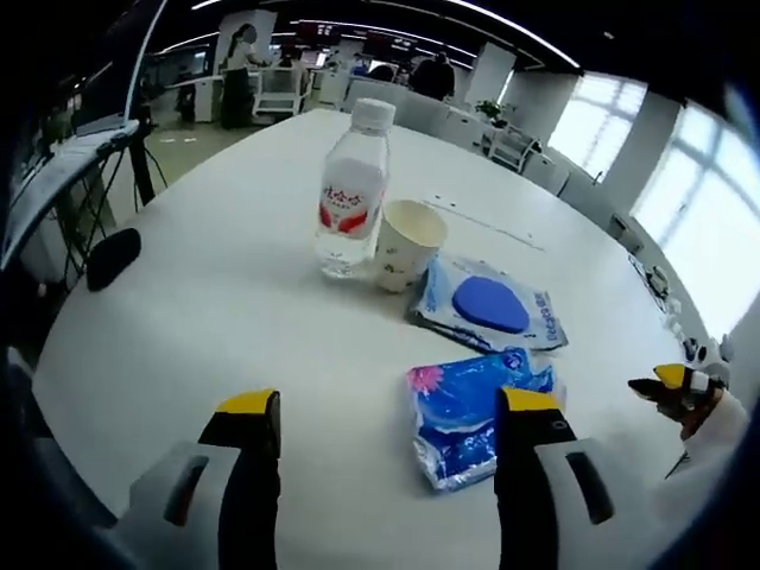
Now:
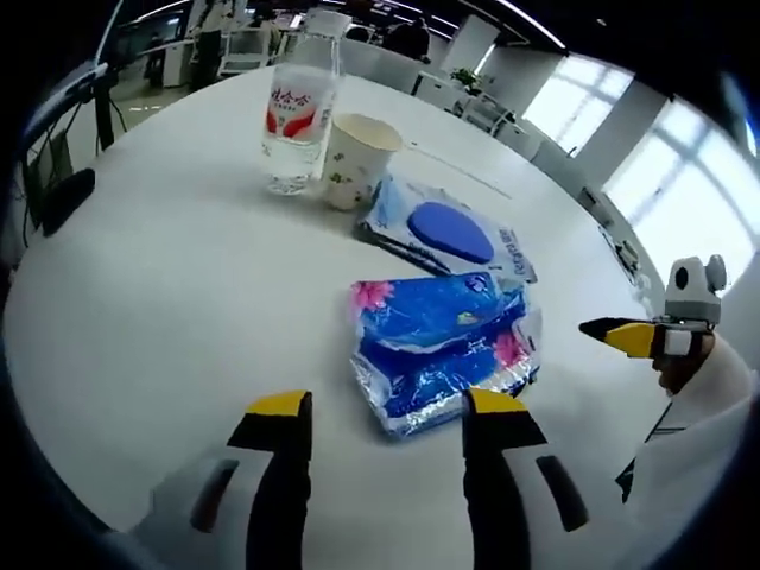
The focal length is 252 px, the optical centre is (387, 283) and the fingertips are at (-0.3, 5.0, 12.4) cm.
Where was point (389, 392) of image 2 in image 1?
[439, 460]
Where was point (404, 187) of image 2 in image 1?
[448, 264]
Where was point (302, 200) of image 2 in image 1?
[356, 283]
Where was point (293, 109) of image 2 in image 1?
[347, 208]
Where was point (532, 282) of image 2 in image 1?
[564, 345]
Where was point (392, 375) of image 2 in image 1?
[441, 446]
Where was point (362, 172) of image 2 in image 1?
[413, 265]
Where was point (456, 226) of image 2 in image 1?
[495, 298]
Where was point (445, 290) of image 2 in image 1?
[486, 369]
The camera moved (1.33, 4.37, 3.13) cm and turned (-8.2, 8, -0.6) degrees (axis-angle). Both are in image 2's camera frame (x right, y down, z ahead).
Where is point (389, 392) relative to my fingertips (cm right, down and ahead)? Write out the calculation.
Same point in image 1: (439, 460)
Lens distortion: too large to triangulate
Estimated depth ≈ 12.9 cm
Right of the camera ≈ 0.1 cm
Down from the camera ≈ 6.0 cm
Offset = (right, down, depth) - fingertips = (0.1, 6.0, 12.9) - (-0.3, 5.0, 12.4) = (0.4, 1.0, 0.5) cm
If I closed now, would that point be between the fingertips? yes
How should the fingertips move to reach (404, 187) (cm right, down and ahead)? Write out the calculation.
Same point in image 1: (448, 264)
Lens distortion: too large to triangulate
Estimated depth ≈ 27.8 cm
Right of the camera ≈ 1.9 cm
Down from the camera ≈ -11.2 cm
Offset = (right, down, depth) - fingertips = (1.9, -11.2, 27.8) - (-0.3, 5.0, 12.4) = (2.2, -16.2, 15.4) cm
If I closed now, would that point be between the fingertips? no
